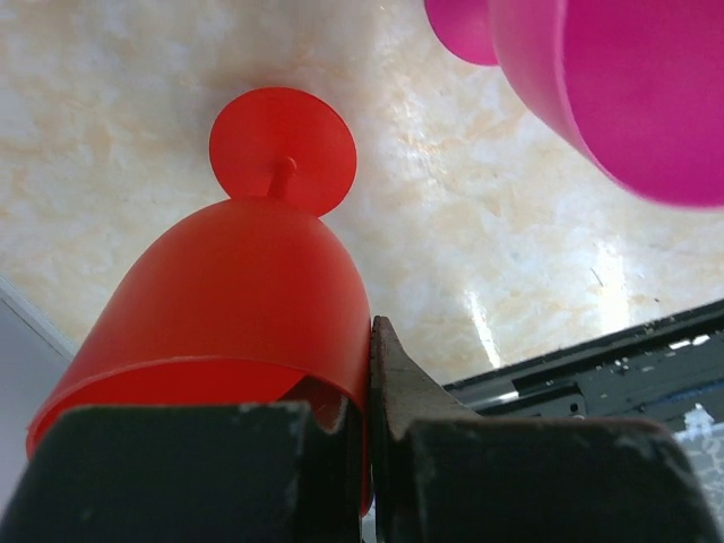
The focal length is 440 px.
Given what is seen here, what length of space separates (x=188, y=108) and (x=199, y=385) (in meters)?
0.162

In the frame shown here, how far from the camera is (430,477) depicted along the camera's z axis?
3.1 centimetres

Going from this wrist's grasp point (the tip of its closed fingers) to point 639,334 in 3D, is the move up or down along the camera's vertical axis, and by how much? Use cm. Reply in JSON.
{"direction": "down", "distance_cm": 2.9}

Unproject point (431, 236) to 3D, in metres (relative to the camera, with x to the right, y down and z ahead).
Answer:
(0.041, -0.023, 0.283)

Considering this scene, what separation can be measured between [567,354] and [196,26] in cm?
33.2

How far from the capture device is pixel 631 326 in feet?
1.100

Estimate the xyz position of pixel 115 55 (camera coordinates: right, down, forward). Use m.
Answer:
(-0.125, -0.107, 0.217)

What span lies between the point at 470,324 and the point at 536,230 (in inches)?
3.30

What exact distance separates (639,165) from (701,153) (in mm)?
17

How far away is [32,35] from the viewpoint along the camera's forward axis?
21.0 cm

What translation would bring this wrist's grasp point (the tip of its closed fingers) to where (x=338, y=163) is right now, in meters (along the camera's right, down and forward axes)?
(-0.015, -0.072, 0.065)

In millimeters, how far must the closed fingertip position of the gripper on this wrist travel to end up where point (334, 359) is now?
55

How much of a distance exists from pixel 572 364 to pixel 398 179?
0.216 m

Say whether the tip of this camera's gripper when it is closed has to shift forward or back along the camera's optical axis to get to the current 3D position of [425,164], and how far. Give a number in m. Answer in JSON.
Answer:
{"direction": "forward", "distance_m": 0.107}

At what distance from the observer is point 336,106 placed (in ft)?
0.774

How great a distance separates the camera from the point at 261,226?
4.65 inches

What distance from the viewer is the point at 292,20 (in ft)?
0.698

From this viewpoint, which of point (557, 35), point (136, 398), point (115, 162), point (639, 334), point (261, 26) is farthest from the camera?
point (639, 334)

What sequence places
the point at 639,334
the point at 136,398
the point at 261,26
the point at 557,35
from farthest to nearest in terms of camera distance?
the point at 639,334, the point at 261,26, the point at 136,398, the point at 557,35

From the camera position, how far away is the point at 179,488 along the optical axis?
0.031m

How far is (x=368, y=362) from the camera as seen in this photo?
10.6 cm

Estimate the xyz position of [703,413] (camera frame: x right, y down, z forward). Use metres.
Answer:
(0.297, 0.125, 0.387)

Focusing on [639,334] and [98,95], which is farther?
[639,334]

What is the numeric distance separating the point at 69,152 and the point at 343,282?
21.0 cm

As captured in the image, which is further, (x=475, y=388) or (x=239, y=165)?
(x=475, y=388)

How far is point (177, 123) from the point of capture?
236 millimetres

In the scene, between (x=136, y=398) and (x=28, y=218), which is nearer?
(x=136, y=398)
